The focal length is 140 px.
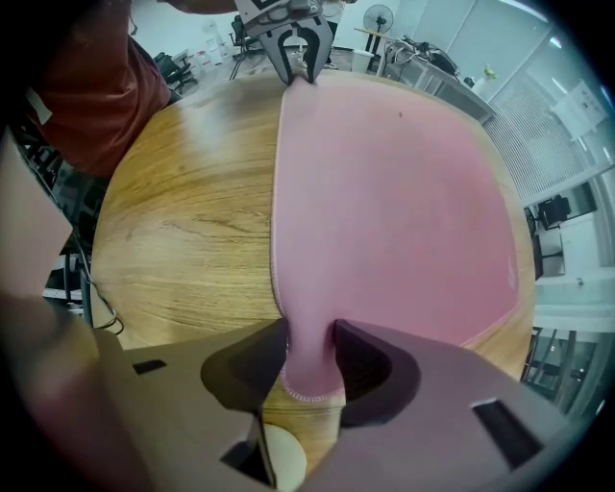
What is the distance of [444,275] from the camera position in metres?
0.12

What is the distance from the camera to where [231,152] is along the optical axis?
16.1 cm

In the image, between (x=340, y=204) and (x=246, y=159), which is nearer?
(x=340, y=204)

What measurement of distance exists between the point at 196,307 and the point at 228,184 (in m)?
0.15

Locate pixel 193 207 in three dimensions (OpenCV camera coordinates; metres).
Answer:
(-0.143, -0.051, 0.147)

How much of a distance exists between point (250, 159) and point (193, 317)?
7.73 inches

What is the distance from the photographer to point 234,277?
0.440 ft

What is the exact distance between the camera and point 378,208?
0.13 m

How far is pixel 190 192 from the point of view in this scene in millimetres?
151

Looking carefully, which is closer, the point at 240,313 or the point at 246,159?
the point at 240,313

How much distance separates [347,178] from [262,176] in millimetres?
96

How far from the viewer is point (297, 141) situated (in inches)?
5.26

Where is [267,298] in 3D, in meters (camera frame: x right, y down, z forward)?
(-0.040, 0.047, 0.131)

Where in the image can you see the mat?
(309, 370)

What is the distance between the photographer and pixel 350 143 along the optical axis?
134mm

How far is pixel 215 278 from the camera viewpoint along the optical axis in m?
0.13

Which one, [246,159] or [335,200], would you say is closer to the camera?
[335,200]

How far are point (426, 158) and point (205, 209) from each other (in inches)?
10.87
